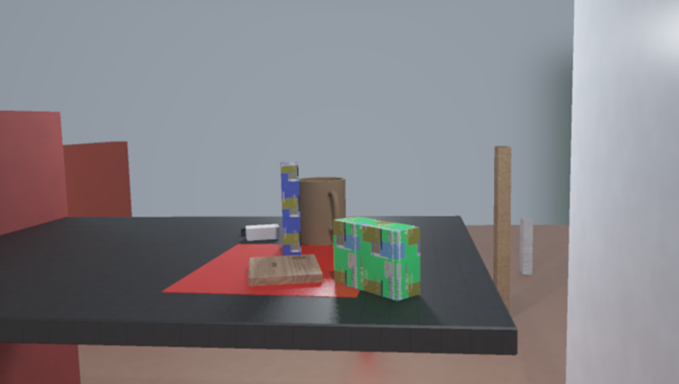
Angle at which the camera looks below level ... 7°
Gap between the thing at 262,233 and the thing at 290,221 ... 0.06 m
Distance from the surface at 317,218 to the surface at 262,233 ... 0.12 m
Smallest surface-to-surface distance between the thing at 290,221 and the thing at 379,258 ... 0.15 m
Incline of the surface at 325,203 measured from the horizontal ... 90°
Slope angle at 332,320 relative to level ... 1°
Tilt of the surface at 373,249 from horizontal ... 90°
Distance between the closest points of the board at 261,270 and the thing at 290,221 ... 0.04 m
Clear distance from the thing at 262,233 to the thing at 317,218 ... 0.04 m
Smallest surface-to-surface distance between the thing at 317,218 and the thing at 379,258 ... 0.19 m
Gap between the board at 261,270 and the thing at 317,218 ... 0.10 m
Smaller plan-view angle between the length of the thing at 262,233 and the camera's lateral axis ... 13°
